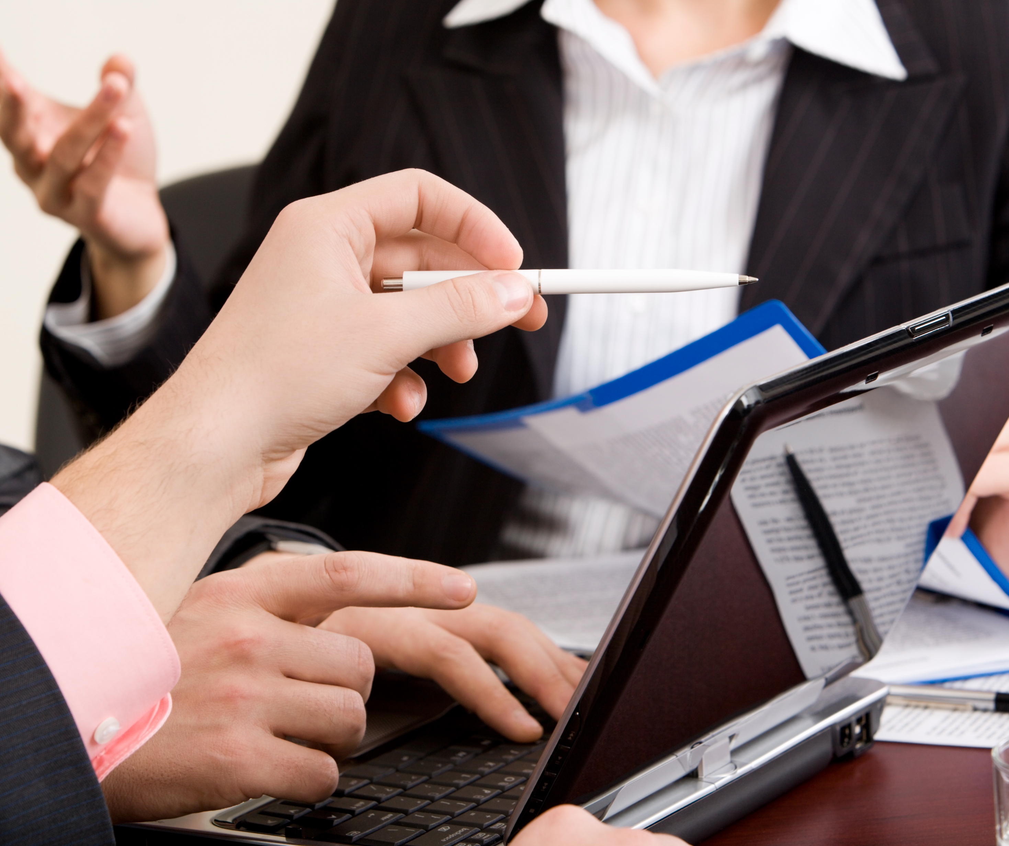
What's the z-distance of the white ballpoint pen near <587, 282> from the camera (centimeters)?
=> About 54.6 cm from the camera.
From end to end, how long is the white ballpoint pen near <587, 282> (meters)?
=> 0.138 m or so.
